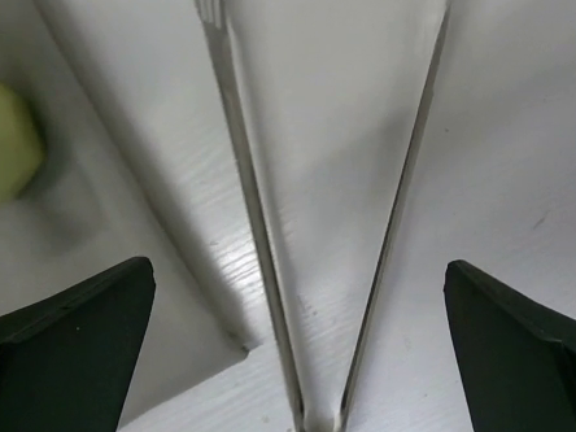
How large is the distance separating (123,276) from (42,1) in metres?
0.21

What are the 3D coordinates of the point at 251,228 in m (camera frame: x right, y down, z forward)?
(-0.018, 0.006, 0.260)

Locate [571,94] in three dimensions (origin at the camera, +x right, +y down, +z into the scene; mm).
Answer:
(129, -56, 223)

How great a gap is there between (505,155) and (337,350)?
0.412 ft

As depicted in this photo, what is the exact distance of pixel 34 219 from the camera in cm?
27.7

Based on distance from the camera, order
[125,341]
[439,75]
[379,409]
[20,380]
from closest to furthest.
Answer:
1. [20,380]
2. [125,341]
3. [439,75]
4. [379,409]

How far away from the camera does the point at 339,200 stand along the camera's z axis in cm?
24.9

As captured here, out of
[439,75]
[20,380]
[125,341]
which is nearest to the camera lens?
[20,380]

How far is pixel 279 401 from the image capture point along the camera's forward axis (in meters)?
0.27

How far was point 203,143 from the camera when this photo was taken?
261 millimetres

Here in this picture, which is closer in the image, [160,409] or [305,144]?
[305,144]

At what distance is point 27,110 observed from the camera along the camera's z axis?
26.6 cm

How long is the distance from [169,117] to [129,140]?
2.4 centimetres

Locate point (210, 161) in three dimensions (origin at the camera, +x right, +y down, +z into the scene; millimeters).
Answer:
(-39, -28, 261)

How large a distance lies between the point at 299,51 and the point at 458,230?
116 millimetres

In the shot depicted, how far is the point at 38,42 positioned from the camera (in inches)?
10.49

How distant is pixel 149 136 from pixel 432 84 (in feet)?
0.47

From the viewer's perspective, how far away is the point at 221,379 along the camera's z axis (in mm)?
272

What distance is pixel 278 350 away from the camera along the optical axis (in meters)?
0.26

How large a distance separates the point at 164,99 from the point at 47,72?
0.06 metres

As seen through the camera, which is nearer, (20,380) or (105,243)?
(20,380)

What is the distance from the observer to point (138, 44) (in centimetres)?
26.3

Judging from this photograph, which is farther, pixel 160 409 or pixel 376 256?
pixel 160 409
